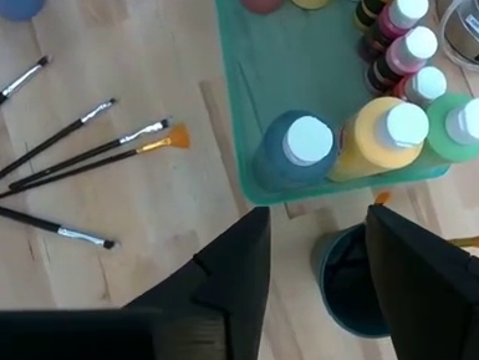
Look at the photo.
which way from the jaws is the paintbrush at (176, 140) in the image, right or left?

left

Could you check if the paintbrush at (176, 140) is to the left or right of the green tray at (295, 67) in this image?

left

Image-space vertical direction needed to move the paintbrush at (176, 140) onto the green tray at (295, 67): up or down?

up

